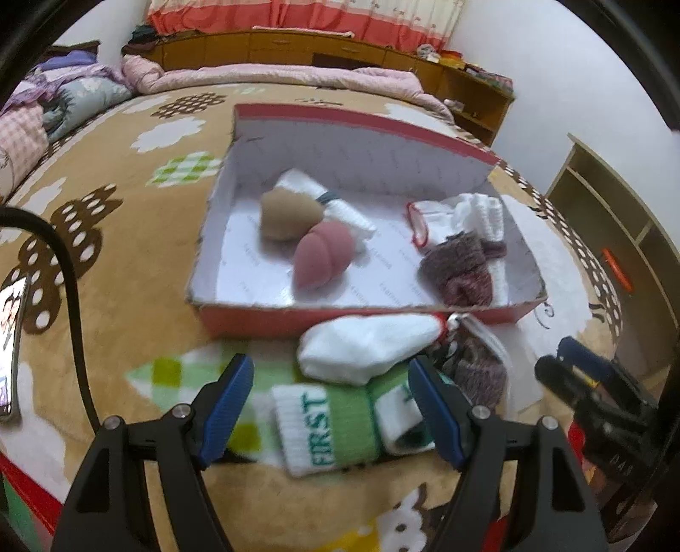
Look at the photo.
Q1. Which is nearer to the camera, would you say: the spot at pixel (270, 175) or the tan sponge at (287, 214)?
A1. the tan sponge at (287, 214)

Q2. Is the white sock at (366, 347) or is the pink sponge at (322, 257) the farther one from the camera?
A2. the pink sponge

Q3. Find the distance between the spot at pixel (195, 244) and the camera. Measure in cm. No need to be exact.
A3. roughly 19 centimeters

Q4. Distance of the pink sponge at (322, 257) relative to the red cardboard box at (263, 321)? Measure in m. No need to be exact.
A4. roughly 0.06 meters

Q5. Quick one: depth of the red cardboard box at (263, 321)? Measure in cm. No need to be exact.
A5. roughly 14 centimeters

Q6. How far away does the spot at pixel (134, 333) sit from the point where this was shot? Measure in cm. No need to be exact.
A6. roughly 14 centimeters

